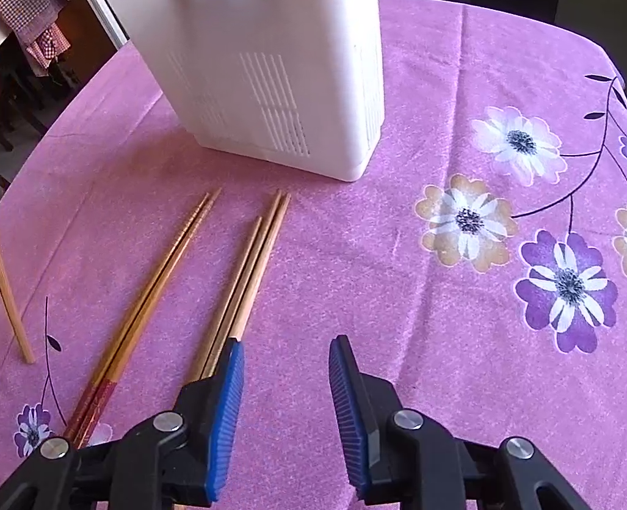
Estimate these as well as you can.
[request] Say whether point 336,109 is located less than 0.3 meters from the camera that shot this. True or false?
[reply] True
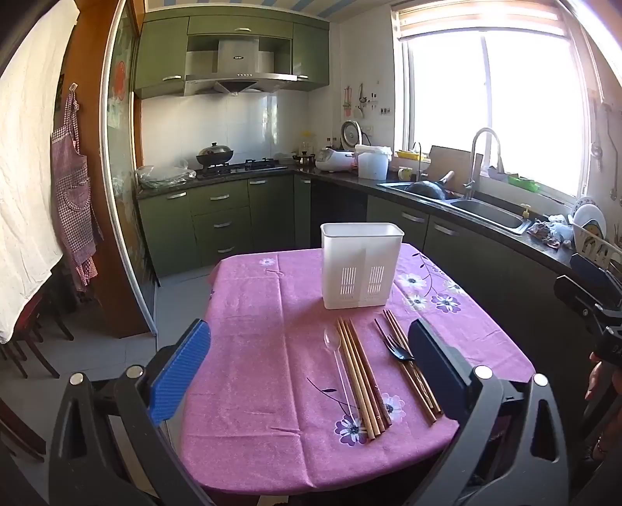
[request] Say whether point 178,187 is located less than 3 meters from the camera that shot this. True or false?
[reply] True
